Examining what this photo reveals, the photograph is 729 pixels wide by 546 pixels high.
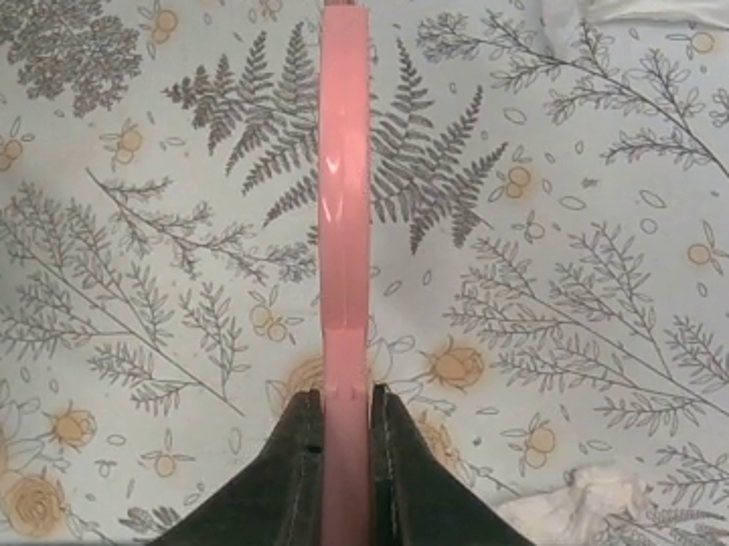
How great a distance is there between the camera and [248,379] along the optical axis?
0.341 meters

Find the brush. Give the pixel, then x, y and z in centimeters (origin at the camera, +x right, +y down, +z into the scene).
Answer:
(341, 178), at (-0.4, -1.7, 14.8)

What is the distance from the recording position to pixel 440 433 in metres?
0.323

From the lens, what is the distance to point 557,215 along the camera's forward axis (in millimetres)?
331

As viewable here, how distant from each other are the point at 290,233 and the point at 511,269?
9.6 cm

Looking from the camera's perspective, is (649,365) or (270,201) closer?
(649,365)

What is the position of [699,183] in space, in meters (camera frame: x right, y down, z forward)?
(0.136, -0.036, 0.324)

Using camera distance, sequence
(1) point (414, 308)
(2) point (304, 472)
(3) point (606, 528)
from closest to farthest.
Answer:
(2) point (304, 472)
(3) point (606, 528)
(1) point (414, 308)

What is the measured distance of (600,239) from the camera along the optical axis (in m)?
0.326

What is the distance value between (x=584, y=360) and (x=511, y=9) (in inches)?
6.11

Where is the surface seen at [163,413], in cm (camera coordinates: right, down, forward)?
(-8.8, 6.2, 34.5)

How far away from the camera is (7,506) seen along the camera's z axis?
1.148 feet

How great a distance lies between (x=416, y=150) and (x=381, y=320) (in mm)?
75

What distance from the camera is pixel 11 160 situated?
0.380m

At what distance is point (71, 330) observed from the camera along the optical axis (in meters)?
0.359

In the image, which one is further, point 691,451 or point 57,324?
point 57,324

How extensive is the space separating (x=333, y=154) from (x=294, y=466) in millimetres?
67

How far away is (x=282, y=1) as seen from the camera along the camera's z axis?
370mm
